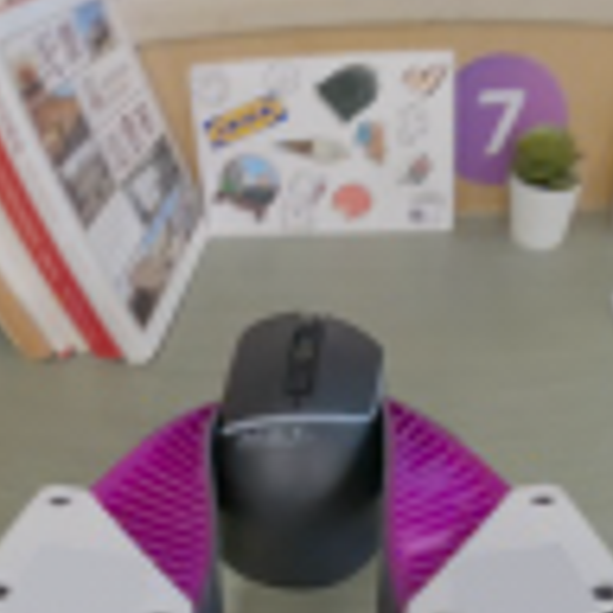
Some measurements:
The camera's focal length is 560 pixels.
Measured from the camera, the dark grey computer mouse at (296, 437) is 5.2 inches away.
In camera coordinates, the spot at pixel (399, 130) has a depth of 16.3 inches.
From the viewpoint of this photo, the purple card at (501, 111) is 16.0 inches away.
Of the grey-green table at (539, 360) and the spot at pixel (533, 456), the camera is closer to the spot at pixel (533, 456).
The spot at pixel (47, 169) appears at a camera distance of 11.0 inches.
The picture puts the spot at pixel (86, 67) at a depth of 12.8 inches.
